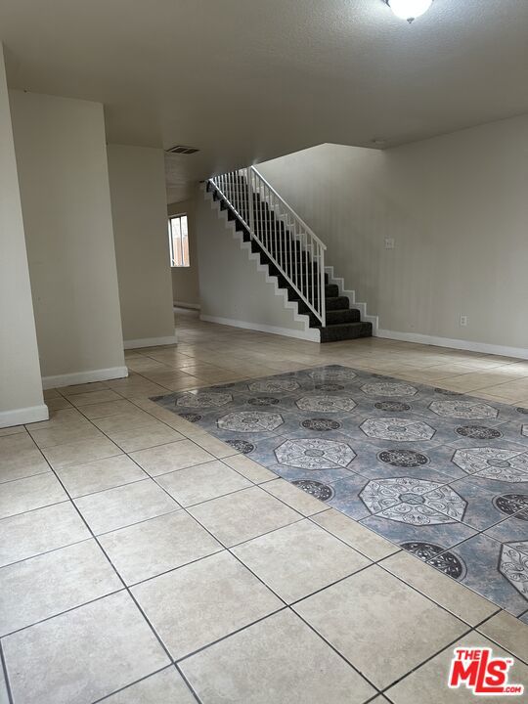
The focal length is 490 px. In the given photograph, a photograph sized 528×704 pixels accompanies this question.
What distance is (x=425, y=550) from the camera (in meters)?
1.79

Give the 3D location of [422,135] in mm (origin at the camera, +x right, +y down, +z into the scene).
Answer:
(1849, -2521, 5652)

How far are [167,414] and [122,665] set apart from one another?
7.46ft

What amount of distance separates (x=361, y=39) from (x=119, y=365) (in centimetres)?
332

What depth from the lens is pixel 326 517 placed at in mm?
2041

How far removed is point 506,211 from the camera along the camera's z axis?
5.15 m

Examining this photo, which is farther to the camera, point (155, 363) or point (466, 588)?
point (155, 363)

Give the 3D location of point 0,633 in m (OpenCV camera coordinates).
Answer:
(-0.78, 0.84, 1.45)

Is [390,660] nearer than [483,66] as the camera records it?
Yes

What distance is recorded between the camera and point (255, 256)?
7.55 metres

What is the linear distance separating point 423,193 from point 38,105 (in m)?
4.30

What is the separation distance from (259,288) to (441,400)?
14.2 ft

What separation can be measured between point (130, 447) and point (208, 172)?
19.6 ft

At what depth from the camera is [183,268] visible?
11.5m

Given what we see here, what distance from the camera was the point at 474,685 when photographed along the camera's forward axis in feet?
4.05

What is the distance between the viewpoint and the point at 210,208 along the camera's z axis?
27.9 ft

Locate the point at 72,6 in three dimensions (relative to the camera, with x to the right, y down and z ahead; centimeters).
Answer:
(-107, -193, 271)

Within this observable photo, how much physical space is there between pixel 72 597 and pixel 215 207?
24.8 feet

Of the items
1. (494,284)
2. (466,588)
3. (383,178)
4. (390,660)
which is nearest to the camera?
(390,660)

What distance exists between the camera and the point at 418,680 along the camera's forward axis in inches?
49.0

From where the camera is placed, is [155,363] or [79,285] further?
[155,363]

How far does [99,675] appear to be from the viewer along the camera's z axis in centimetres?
129

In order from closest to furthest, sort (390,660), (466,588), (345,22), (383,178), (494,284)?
(390,660) → (466,588) → (345,22) → (494,284) → (383,178)
